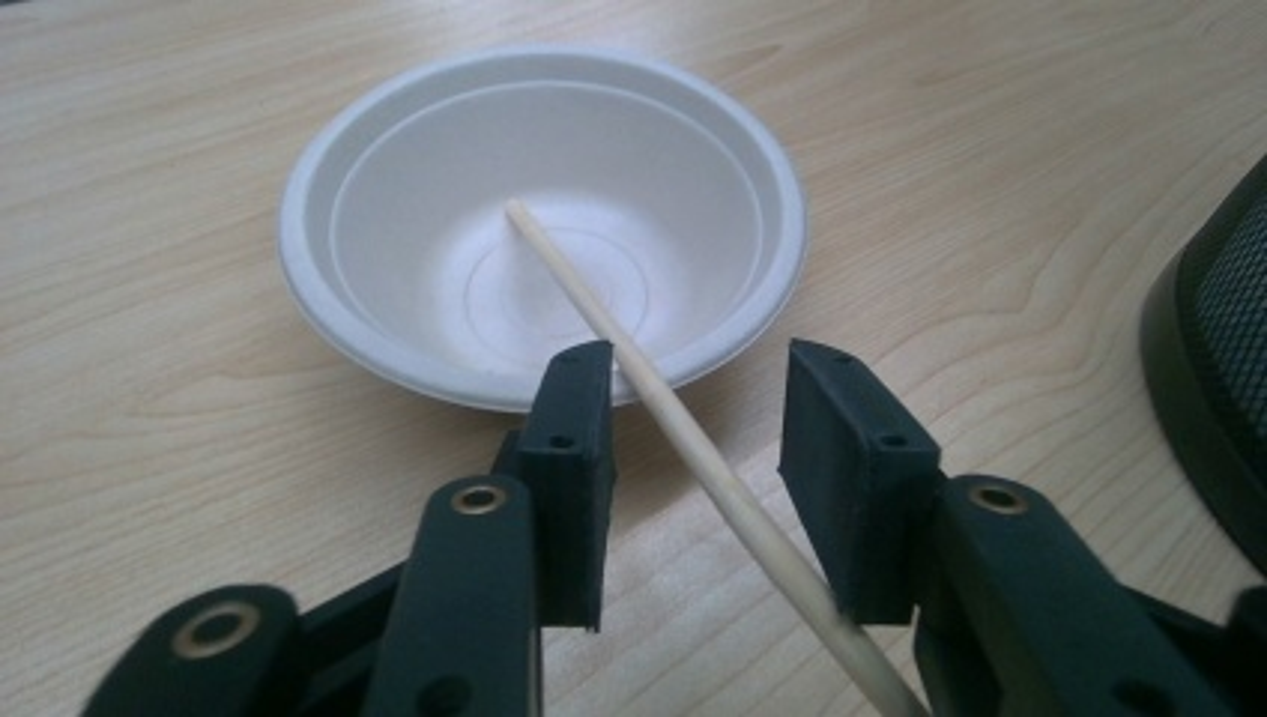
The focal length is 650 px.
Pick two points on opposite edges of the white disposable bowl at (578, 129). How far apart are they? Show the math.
True size ≈ 12.9 cm
Edges: (286, 267), (796, 182)
Size in the image = √((796 − 286)² + (267 − 182)²) = 517 px
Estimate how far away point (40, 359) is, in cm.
18.3
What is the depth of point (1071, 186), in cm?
26.0
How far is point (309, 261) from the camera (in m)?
0.149
